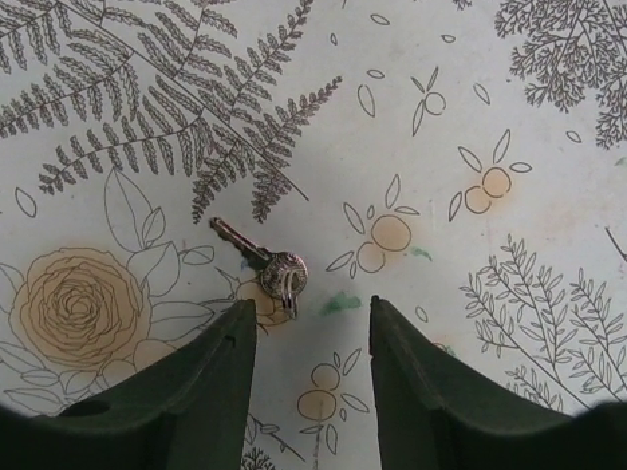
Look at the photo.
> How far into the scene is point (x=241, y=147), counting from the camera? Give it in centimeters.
Around 15.8 centimeters.
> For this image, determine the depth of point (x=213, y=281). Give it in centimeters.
Point (x=213, y=281) sits about 16.3 centimeters away.
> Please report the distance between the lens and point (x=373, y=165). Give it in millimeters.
Close to 161 millimeters.
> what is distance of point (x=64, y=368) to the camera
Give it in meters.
It's 0.163 meters away.
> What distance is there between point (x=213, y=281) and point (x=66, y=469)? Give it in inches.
About 4.6 inches.
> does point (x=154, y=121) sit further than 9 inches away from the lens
no
